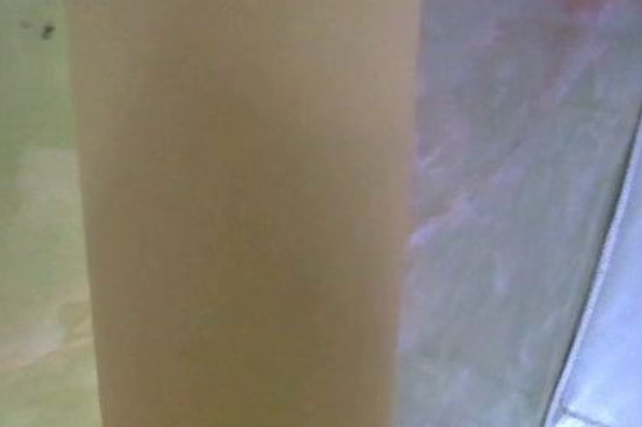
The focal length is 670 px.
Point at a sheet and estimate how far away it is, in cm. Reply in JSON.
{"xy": [245, 260], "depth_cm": 5.3}
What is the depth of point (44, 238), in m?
0.111
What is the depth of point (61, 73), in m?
0.104
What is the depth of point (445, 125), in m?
0.193
